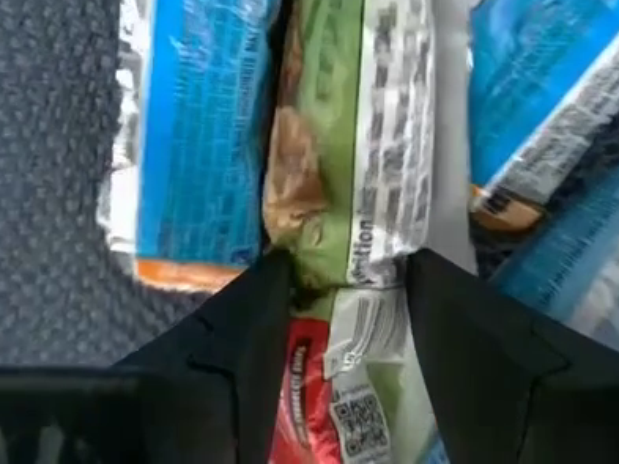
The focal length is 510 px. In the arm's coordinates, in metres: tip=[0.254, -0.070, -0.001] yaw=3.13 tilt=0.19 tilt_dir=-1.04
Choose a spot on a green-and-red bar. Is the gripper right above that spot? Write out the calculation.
Green-and-red bar: pixel (342, 310)
Where the gripper would land: (353, 274)
Offset right in the picture ≈ -0.002 m
Offset up in the picture ≈ -0.002 m
Picture right, in the arm's axes = (cos(yaw), sin(yaw)) = (cos(3.13), sin(3.13)) = (-1.000, 0.012)
Picture up, in the arm's axes = (-sin(yaw), cos(yaw)) = (-0.012, -1.000)
Move = offset right × picture right + offset up × picture up = -0.002 × (-1.000, 0.012) + (-0.002) × (-0.012, -1.000) = (0.002, 0.002) m
Goal = tip + move = (0.254, -0.070) + (0.002, 0.002) = (0.256, -0.068) m
Distance to move = √(0.002² + 0.002²) = 0.003 m
Lined up (within 0.02 m)? 0.003 < 0.02, so yes
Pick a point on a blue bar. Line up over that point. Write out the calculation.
Blue bar: pixel (192, 71)
Where the gripper would land: (353, 274)
Offset right in the picture ≈ -0.029 m
Offset up in the picture ≈ 0.043 m
Picture right, in the arm's axes = (cos(yaw), sin(yaw)) = (cos(3.13), sin(3.13)) = (-1.000, 0.012)
Picture up, in the arm's axes = (-sin(yaw), cos(yaw)) = (-0.012, -1.000)
Move = offset right × picture right + offset up × picture up = -0.029 × (-1.000, 0.012) + 0.043 × (-0.012, -1.000) = (0.028, -0.043) m
Goal = tip + move = (0.254, -0.070) + (0.028, -0.043) = (0.282, -0.113) m
Distance to move = √(0.028² + (-0.043)²) = 0.051 m
Lined up before moving (within 0.02 m)? 0.051 ≥ 0.02, so no
